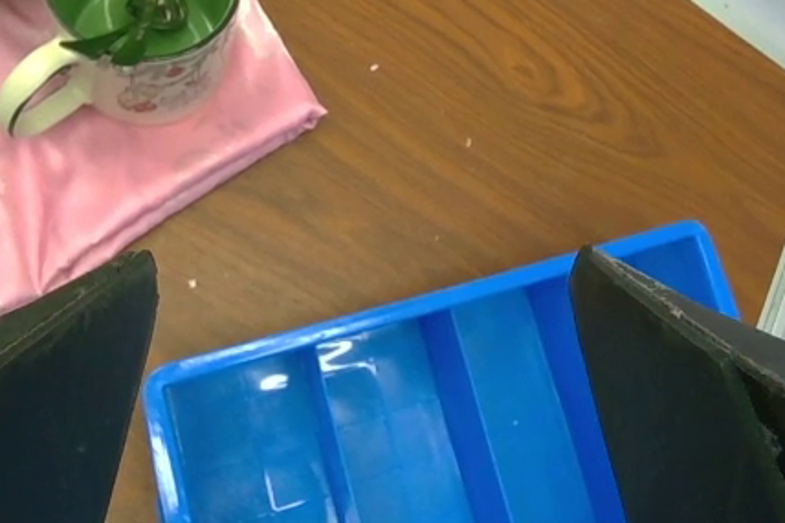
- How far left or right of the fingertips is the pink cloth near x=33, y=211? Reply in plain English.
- Something like 7.7 inches to the left.
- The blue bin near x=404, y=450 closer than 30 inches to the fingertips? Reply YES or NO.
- YES.
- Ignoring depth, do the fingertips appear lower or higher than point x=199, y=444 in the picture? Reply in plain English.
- In the picture, the fingertips appear higher than point x=199, y=444.
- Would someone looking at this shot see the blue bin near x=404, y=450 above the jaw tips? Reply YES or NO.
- NO.
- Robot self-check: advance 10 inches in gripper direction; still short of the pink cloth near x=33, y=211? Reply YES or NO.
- NO.
